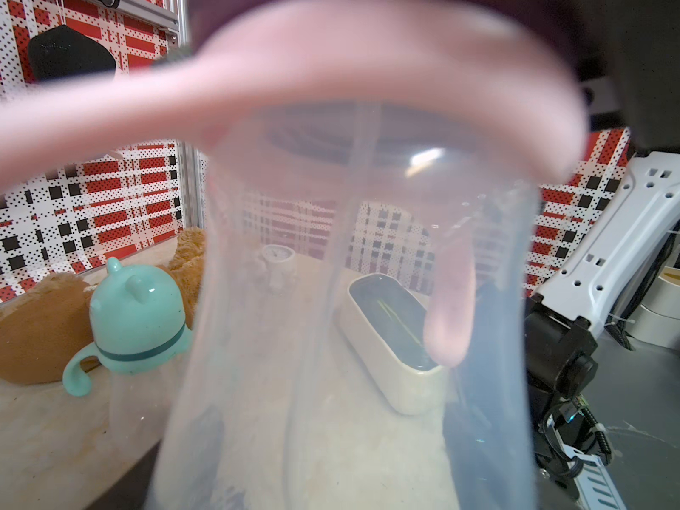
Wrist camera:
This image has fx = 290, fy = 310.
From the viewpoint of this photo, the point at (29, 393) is 32.0cm away.
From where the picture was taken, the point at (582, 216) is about 59.4cm away.
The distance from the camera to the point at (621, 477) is 33.3cm.
